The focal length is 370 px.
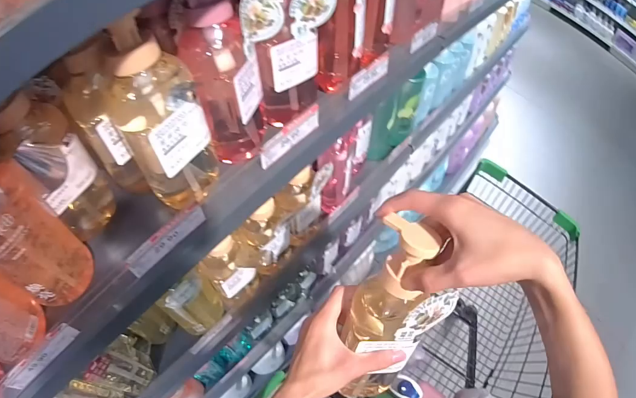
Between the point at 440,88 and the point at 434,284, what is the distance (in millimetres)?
740

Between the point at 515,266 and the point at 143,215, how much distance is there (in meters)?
0.411

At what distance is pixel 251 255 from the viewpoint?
58.8cm

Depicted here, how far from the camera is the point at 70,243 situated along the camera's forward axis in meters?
0.321

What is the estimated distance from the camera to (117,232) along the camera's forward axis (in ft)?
1.345

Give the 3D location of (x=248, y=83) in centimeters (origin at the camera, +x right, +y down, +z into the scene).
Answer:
(-7.0, -12.2, 37.1)

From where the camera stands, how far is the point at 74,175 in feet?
1.048

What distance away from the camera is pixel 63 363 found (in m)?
0.311

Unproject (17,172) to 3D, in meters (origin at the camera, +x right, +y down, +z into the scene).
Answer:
(-0.256, -0.032, 0.244)

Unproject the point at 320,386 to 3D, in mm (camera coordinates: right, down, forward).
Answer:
(7, 183, 334)

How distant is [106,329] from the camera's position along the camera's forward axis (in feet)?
1.107

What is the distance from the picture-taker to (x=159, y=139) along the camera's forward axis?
31.1 cm

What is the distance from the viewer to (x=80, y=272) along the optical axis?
34.2cm

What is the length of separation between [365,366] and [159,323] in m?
0.411

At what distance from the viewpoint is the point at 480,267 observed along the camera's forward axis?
0.261 metres
